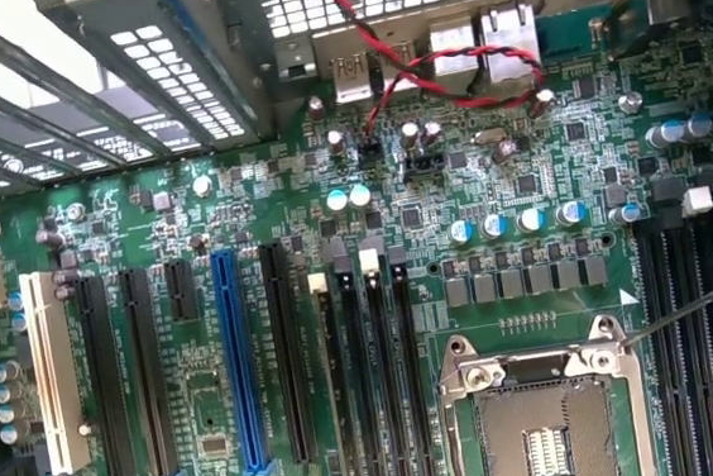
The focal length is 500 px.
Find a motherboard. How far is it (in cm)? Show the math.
Pixel: (391, 306)
Edges: (9, 305), (680, 305)
Apparent size = 680 - 9 = 671 px
Actual size: about 27.4 cm
Distance = focal length * actual size / apparent size = 500 * 27.4 / 671 = 20.4 cm
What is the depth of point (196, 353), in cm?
21.5
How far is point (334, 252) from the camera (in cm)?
20.0
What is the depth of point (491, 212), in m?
0.197
